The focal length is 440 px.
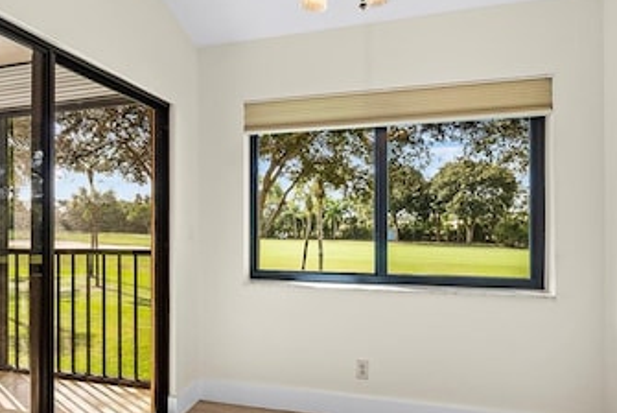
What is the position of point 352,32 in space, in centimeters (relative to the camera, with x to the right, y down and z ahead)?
(26, -108, 284)

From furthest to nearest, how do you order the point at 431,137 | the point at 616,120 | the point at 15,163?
1. the point at 431,137
2. the point at 616,120
3. the point at 15,163

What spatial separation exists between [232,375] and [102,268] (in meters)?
1.20

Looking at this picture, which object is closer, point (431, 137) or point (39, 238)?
point (39, 238)

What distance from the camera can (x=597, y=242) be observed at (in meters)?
2.53

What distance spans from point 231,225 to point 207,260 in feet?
1.01

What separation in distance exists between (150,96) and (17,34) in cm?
93

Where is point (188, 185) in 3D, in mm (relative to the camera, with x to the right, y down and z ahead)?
(-814, -135, 2919)

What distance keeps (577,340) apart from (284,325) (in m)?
1.69

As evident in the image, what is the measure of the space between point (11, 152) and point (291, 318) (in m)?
1.88

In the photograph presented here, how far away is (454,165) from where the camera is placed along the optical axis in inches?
113

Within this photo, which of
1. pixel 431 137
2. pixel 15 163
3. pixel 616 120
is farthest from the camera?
pixel 431 137

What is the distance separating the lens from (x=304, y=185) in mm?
3077

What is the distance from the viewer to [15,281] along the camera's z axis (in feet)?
5.58

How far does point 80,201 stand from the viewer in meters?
2.08

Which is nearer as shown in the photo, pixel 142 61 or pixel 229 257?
pixel 142 61

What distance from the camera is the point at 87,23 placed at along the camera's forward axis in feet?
6.62

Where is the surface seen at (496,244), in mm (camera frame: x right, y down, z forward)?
(1133, 239, 2800)

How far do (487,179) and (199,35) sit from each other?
2.07 metres

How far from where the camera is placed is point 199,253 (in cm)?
303

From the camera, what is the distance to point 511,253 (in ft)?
9.12

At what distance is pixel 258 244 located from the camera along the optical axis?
313 cm
